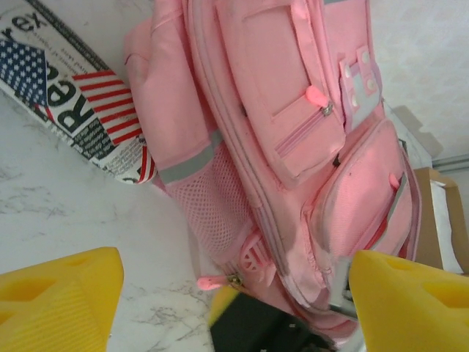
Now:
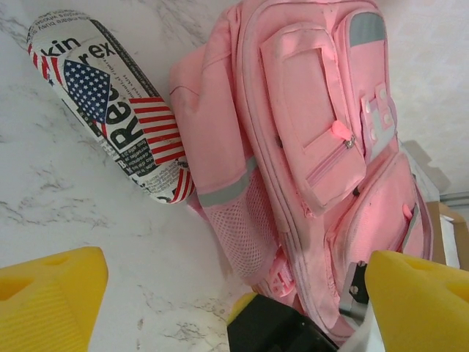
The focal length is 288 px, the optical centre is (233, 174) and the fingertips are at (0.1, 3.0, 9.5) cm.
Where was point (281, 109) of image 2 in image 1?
[243, 73]
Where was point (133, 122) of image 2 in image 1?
[80, 101]
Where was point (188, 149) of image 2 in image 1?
[143, 123]
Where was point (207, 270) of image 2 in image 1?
[180, 252]
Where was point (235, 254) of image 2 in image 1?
[202, 232]
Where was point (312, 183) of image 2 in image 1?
[283, 154]
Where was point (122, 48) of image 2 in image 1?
[55, 18]
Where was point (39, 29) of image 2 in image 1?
out of view
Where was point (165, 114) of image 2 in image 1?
[118, 89]
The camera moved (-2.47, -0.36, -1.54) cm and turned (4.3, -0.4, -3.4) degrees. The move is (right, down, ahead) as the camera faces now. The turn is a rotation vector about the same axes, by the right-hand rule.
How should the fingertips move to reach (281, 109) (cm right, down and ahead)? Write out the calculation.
Match in image 1: (243, 73)
Lens distortion: small
With the camera's turn undone = (243, 73) rotated by (-4.3, 0.4, 3.4) degrees = (250, 97)
Disparity in x = 250 − 281 = -31 px
Pixels from centre = 250 − 233 = 17 px
Depth = (focal length × move right − pixels from centre × move ahead) / disparity = (288 × (-2.47) − 17 × (-1.54)) / (-31) = (-711.36 − (-26.18)) / (-31) = -685.18 / (-31) = 22.1 cm
Right of the camera = (x − centre x) × depth / focal length = (281 − 233) × 22.1 / 288 = 3.7 cm
Down from the camera = (y − centre y) × depth / focal length = (109 − 174) × 22.1 / 288 = -5.0 cm
Offset = (right, down, depth) − fingertips = (3.7, -5.0, 22.1) − (0.1, 3.0, 9.5) = (3.6, -8.0, 12.6) cm
Between the fingers? no
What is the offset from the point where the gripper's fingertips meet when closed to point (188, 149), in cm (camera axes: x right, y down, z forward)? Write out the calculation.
Match in image 1: (143, 123)
Lens distortion: small
With the camera's turn undone = (143, 123) rotated by (-4.3, 0.4, 3.4) degrees = (149, 140)
Disparity in x = 149 − 188 = -39 px
Pixels from centre = 149 − 233 = -84 px
Depth = (focal length × move right − pixels from centre × move ahead) / disparity = (288 × (-2.47) − (-84) × (-1.54)) / (-39) = (-711.36 − 129.36) / (-39) = -840.72 / (-39) = 21.6 cm
Right of the camera = (x − centre x) × depth / focal length = (188 − 233) × 21.6 / 288 = -3.4 cm
Down from the camera = (y − centre y) × depth / focal length = (149 − 174) × 21.6 / 288 = -1.9 cm
Offset = (right, down, depth) − fingertips = (-3.4, -1.9, 21.6) − (0.1, 3.0, 9.5) = (-3.5, -4.9, 12.1) cm
Between the fingers? no
